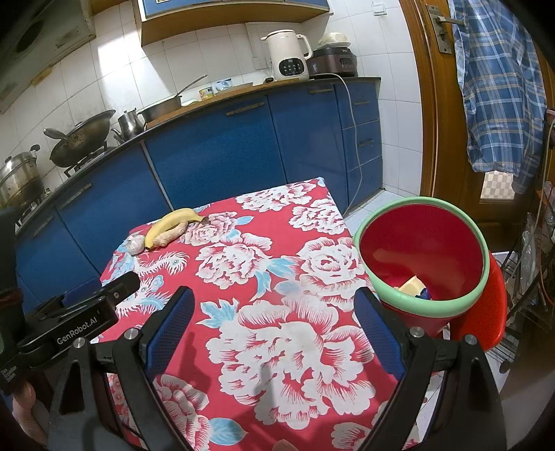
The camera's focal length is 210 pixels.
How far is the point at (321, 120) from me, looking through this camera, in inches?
~33.2 in
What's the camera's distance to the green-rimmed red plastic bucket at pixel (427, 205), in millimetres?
~333 mm
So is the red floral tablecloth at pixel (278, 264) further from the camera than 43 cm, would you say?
No
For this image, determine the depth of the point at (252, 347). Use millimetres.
~202 mm
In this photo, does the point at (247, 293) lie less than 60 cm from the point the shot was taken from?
Yes
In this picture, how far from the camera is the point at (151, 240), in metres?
~0.404 m
